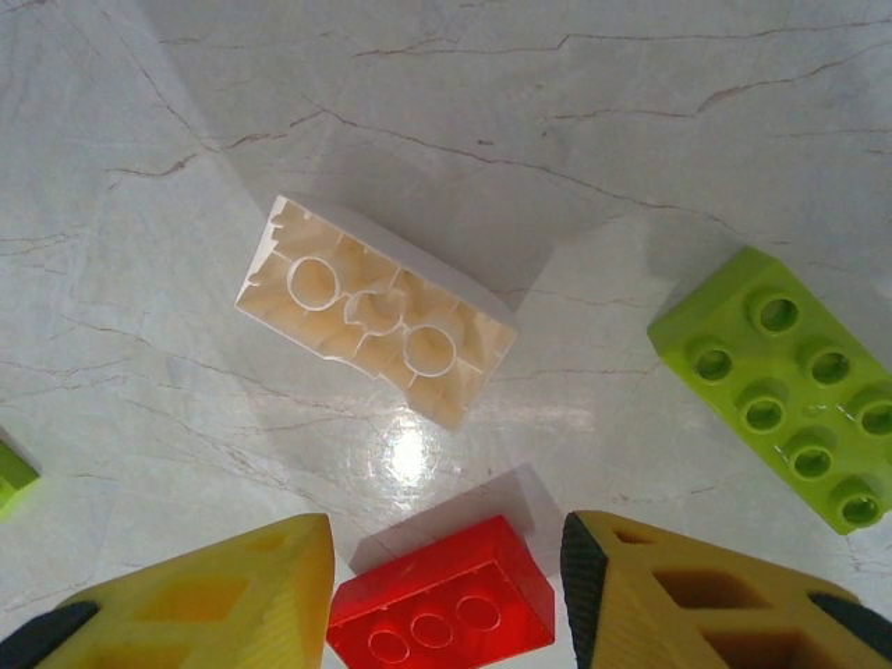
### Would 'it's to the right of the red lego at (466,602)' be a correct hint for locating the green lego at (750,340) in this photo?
yes

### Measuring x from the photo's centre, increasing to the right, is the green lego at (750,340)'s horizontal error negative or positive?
positive

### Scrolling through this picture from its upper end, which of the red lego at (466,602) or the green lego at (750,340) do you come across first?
the green lego

